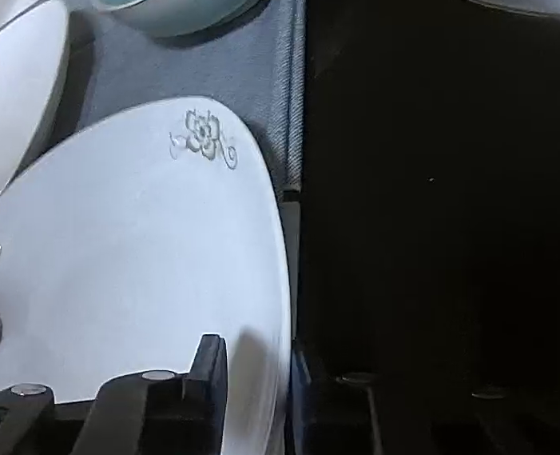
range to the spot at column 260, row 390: 6.1 inches
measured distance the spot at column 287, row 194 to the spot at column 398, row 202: 1.6 inches
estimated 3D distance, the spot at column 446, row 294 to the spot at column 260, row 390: 2.5 inches
